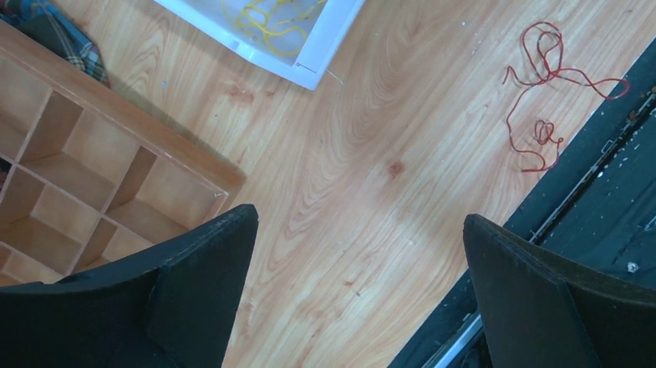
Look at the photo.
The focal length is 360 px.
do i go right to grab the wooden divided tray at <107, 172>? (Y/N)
N.
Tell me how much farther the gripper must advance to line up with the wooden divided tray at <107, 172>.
Ignoring sideways offset, the wooden divided tray at <107, 172> is ahead of the fingertips along the gripper's axis by 0.149 meters.
